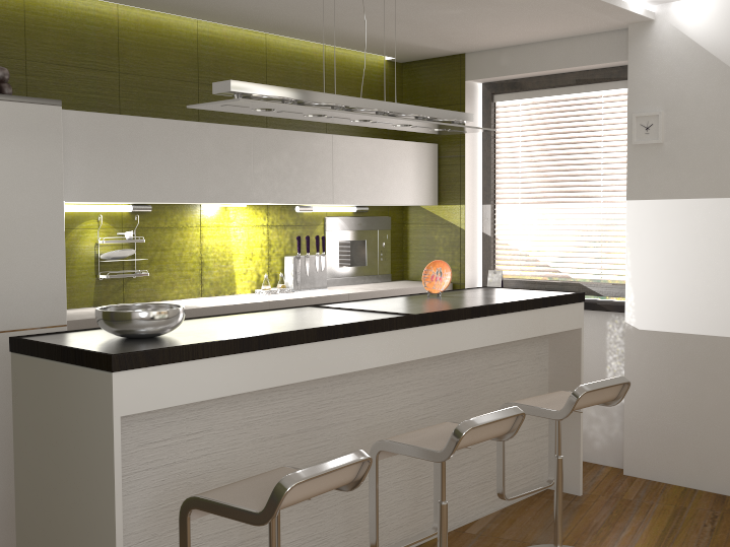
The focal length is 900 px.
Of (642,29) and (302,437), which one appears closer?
(302,437)

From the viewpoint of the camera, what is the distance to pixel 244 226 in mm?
5487

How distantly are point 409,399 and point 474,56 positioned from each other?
9.42ft

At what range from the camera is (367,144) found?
228 inches

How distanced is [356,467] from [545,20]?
130 inches

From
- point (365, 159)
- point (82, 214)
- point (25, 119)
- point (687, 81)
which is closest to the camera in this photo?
point (25, 119)

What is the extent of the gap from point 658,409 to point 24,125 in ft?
12.2

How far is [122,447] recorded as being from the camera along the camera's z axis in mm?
3047

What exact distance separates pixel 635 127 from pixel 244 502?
141 inches

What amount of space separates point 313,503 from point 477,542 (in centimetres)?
100

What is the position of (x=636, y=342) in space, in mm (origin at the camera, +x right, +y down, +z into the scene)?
(1598, 407, 5296)

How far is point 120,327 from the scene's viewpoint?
3088 millimetres

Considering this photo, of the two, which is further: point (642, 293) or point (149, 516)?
point (642, 293)

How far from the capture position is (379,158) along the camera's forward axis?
587 cm

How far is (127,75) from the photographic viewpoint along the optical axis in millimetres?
4844

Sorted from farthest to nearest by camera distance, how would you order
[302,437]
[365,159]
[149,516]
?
[365,159]
[302,437]
[149,516]

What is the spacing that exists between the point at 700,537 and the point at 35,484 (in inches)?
121

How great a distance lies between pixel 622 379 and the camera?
3.89 m

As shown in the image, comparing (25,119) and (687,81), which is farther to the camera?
(687,81)

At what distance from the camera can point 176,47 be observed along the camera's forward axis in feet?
16.6

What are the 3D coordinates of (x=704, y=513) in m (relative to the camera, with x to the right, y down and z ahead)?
(1.77, 1.25, 4.69)

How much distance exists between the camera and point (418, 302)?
4.42m

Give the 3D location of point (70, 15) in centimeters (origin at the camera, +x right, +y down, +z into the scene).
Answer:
(-150, -131, 459)
